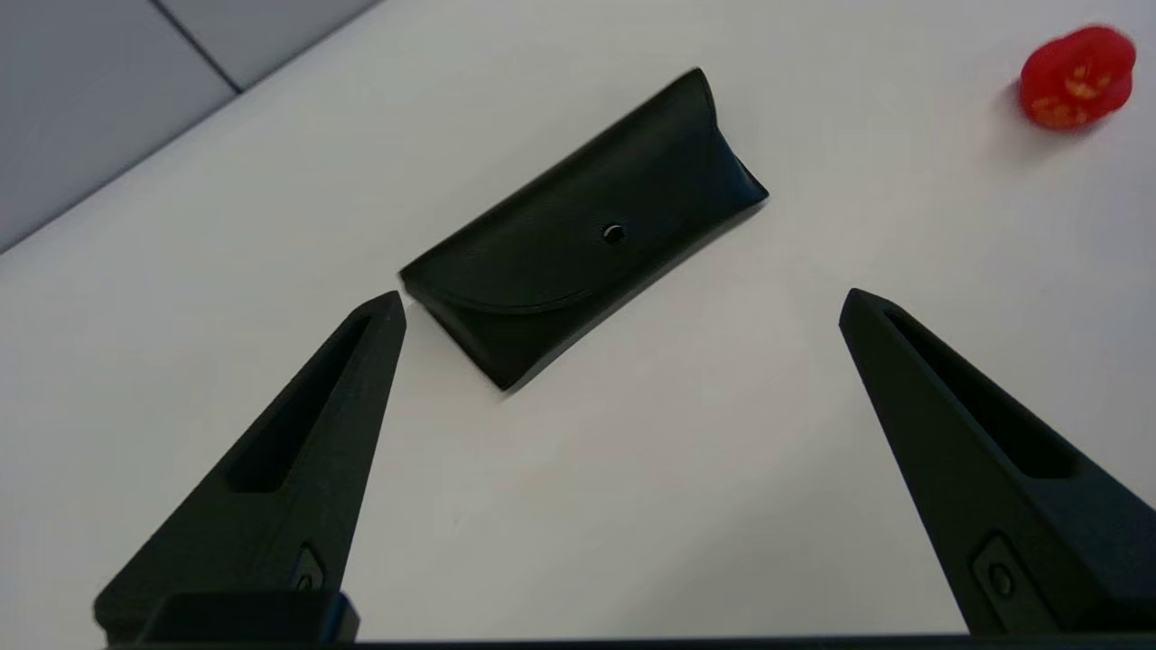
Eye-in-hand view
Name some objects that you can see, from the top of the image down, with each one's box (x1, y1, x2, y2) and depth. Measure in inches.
red toy: [1020, 25, 1136, 131], 10.7 in
black leather glasses case: [400, 69, 768, 389], 10.3 in

